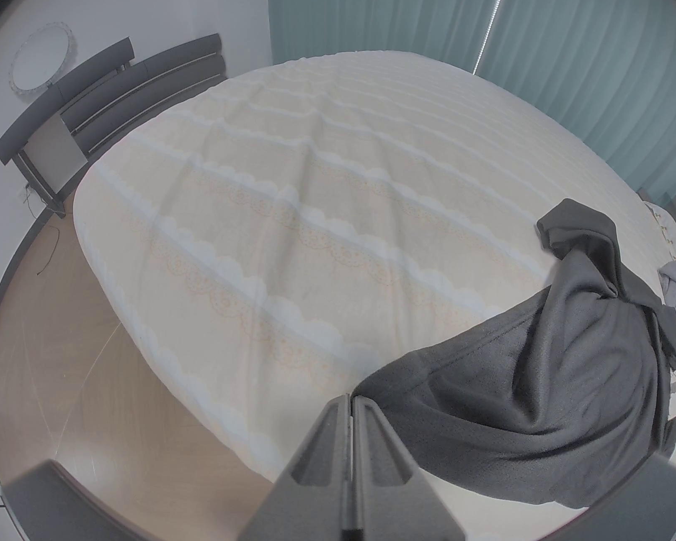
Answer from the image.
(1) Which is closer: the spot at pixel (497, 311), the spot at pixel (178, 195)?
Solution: the spot at pixel (497, 311)
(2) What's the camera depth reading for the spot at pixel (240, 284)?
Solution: 13.9 centimeters
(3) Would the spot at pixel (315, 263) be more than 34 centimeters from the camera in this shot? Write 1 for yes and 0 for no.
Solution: 0
